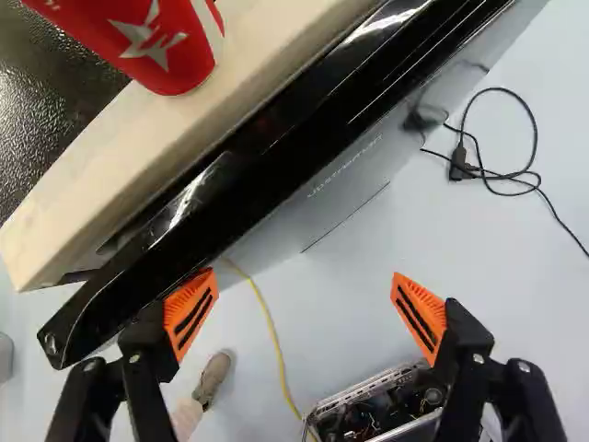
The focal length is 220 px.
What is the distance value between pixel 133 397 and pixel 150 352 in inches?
0.98

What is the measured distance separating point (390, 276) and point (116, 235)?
862mm

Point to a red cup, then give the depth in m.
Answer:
[166, 46], 0.092 m

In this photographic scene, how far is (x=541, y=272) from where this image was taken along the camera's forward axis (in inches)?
30.44

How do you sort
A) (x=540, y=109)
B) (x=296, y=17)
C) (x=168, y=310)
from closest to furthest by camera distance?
(x=296, y=17) → (x=168, y=310) → (x=540, y=109)

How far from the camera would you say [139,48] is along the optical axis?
0.089m

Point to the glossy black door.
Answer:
(267,184)

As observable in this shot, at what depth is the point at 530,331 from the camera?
2.554 ft

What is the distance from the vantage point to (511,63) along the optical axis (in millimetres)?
786

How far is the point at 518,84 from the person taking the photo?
2.567 feet

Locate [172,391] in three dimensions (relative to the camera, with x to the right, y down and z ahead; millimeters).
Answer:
(-609, 752, 1010)

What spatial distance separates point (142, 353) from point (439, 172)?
0.982 m

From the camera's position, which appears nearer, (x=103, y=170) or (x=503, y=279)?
(x=103, y=170)

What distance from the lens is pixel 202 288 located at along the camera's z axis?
0.511 feet

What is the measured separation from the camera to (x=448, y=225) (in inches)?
32.60

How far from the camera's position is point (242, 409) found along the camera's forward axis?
94.7 centimetres

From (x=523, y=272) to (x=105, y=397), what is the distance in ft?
3.692

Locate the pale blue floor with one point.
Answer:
(340,284)

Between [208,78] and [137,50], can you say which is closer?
[137,50]

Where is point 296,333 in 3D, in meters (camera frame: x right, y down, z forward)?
(-0.027, 0.429, 0.912)
